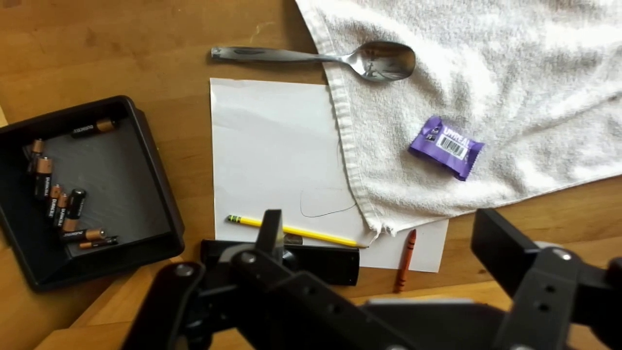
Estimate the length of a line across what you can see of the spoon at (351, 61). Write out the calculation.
True span: about 18.1 cm
Opposite edges: (237, 61), (416, 61)
Apparent span = 416 - 237 = 179 px
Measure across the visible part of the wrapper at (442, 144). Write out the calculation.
True span: about 6.7 cm
Opposite edges: (419, 130), (473, 163)
Apparent span = sqrt((473 - 419)^2 + (163 - 130)^2) = 63 px
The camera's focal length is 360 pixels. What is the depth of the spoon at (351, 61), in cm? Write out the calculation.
Depth = focal length * true span / apparent span = 360 * 18.1 / 179 = 36.4 cm
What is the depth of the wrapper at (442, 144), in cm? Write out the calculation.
Depth = focal length * true span / apparent span = 360 * 6.7 / 63 = 38.3 cm
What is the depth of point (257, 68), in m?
0.374
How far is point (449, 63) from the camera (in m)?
0.362
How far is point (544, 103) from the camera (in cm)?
37.2
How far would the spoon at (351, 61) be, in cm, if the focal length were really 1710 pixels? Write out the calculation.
Depth = focal length * true span / apparent span = 1710 * 18.1 / 179 = 172.9 cm
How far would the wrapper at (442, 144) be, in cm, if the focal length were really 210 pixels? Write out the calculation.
Depth = focal length * true span / apparent span = 210 * 6.7 / 63 = 22.3 cm
